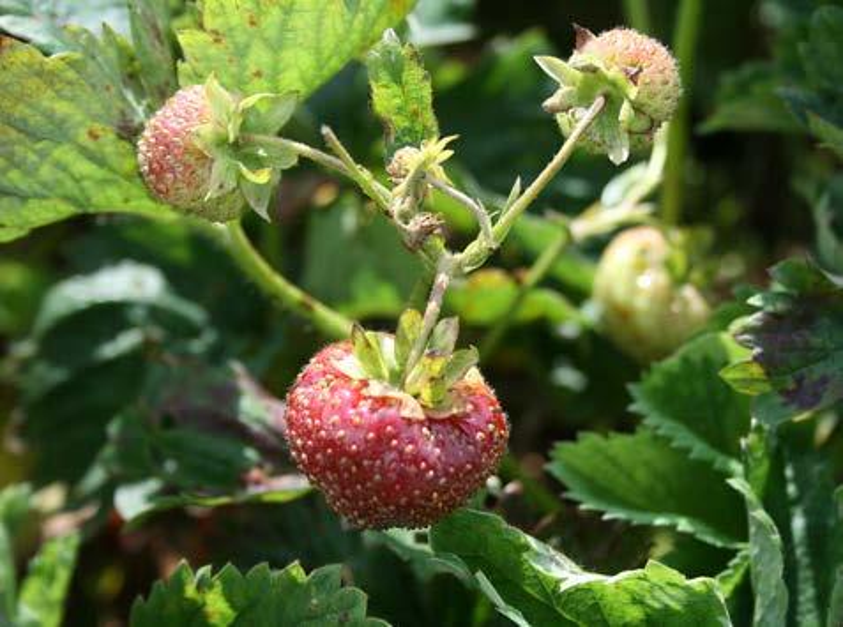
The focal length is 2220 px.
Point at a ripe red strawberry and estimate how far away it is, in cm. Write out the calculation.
Location: (391, 444)
Opposite edges: (287, 421), (493, 467)
Span in the image = sqrt((493 - 287)**2 + (467 - 421)**2) = 211 px
True span ~ 2.6 cm
Depth = focal length * true span / span in the image = 2220 * 2.6 / 211 = 27.4 cm
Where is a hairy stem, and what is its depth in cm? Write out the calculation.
Location: (529, 193)
Opposite edges: (465, 271), (605, 98)
Span in the image = sqrt((605 - 465)**2 + (271 - 98)**2) = 223 px
True span ~ 2.8 cm
Depth = focal length * true span / span in the image = 2220 * 2.8 / 223 = 27.9 cm
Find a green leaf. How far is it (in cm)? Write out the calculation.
Location: (649, 484)
Opposite edges: (554, 451), (744, 523)
Span in the image = sqrt((744 - 554)**2 + (523 - 451)**2) = 203 px
True span ~ 3.0 cm
Depth = focal length * true span / span in the image = 2220 * 3.0 / 203 = 32.8 cm
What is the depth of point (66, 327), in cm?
41.2
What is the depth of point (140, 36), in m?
0.310
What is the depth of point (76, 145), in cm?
31.0
